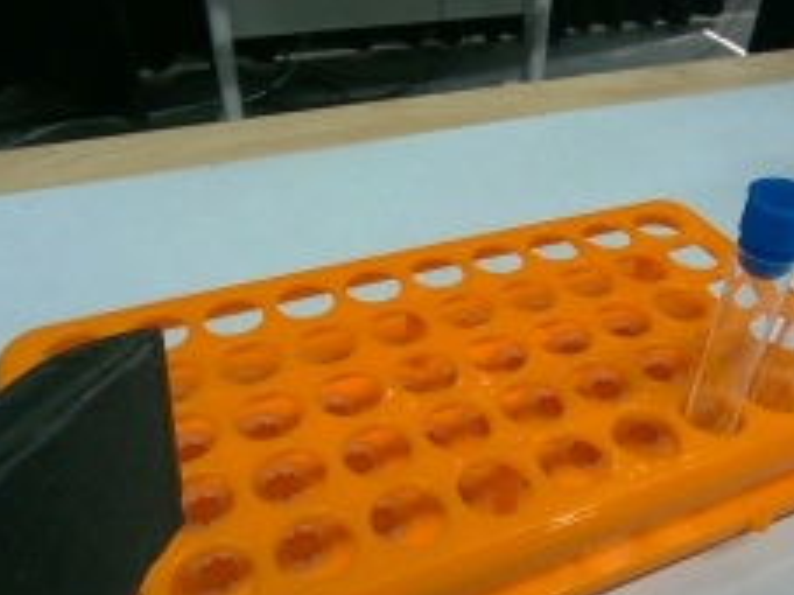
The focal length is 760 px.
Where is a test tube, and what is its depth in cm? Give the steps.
Pixel: (781, 208)
Endpoints: (720, 296), (776, 313)
Apparent span = √((776 - 720)² + (313 - 296)²) = 59 px
Real span ≈ 1.4 cm
Depth = focal length · real span / apparent span = 760 · 1.4 / 59 = 18.0 cm
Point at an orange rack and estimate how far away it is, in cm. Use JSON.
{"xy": [452, 470], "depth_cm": 18.9}
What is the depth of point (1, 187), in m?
0.416
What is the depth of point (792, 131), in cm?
48.1
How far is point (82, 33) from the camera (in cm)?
150.6
